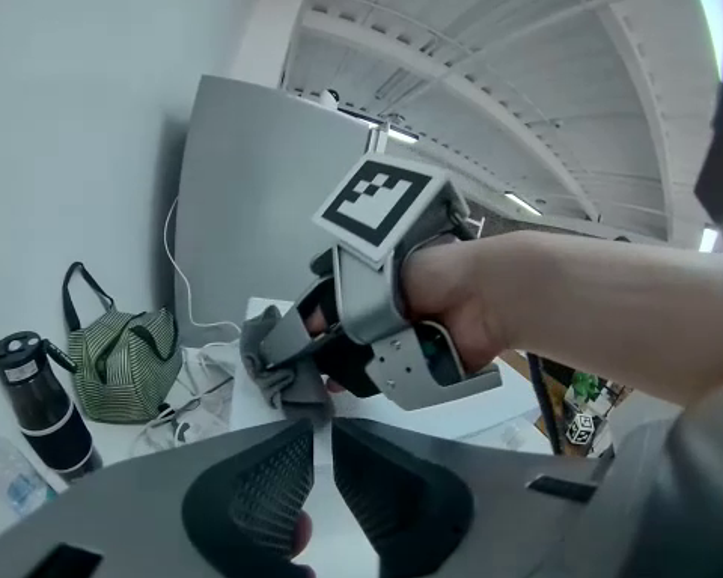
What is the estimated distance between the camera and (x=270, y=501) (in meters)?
0.06

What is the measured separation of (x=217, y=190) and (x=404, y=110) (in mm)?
2556

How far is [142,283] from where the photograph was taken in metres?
0.45

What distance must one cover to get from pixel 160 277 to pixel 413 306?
79.3 centimetres

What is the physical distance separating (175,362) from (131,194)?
1.317 feet

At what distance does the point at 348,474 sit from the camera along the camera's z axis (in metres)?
0.08

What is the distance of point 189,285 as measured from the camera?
50.3cm

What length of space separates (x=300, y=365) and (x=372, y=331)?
7.0cm

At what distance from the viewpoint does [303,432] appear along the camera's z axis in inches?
3.34

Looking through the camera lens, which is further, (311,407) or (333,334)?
(311,407)

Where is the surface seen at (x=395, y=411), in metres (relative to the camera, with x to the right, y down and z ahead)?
(0.031, 0.104, 0.181)

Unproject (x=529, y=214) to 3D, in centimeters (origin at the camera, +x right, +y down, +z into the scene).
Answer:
(309.3, -134.5, 369.6)

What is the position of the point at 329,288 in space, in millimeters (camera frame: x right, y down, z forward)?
(-18, 0, 125)

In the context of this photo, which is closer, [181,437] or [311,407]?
[311,407]

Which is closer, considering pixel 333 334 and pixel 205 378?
pixel 333 334

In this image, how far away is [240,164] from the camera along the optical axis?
49.1 centimetres

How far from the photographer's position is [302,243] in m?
0.64

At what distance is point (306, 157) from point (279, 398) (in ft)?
2.05

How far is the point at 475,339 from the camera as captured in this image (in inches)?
4.15

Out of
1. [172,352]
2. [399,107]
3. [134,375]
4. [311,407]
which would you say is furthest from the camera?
[399,107]

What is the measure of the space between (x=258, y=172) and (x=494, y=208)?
158.42 inches

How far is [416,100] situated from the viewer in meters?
1.94

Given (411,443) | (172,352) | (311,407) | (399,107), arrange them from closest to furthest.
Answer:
1. (411,443)
2. (311,407)
3. (172,352)
4. (399,107)
